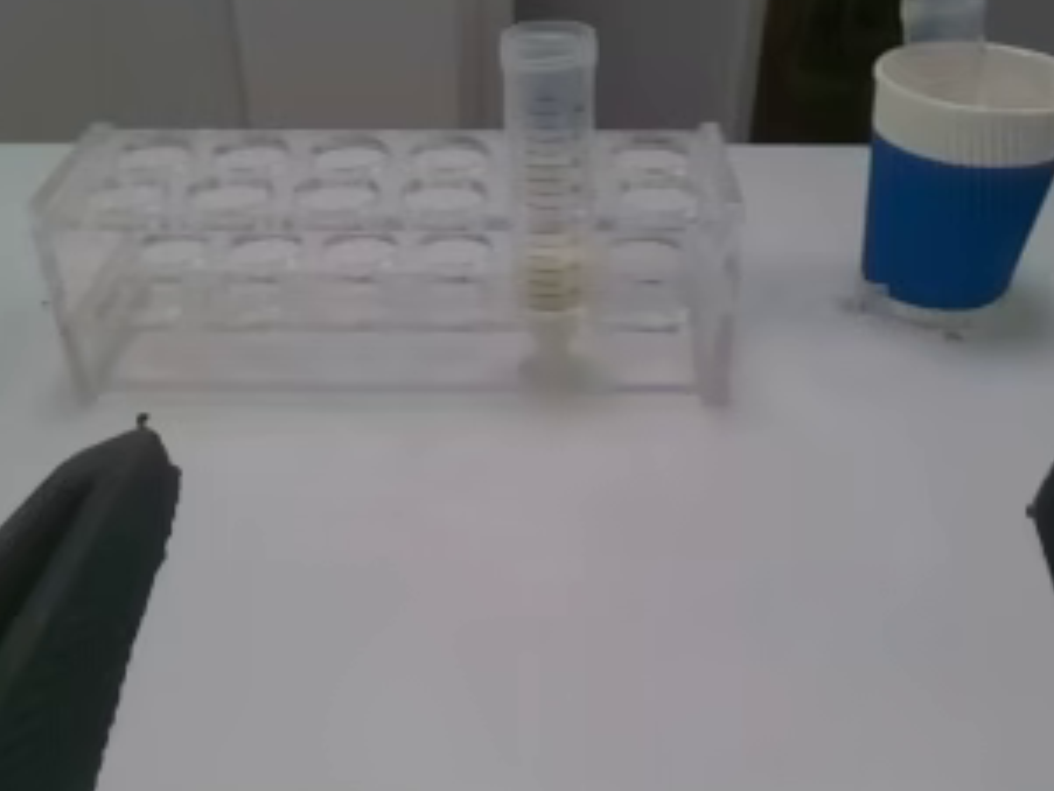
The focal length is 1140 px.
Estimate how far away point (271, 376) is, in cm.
42.0
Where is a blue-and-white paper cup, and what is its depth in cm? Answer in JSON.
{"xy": [957, 183], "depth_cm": 41.5}
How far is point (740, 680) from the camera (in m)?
0.311
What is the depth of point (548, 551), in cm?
35.3
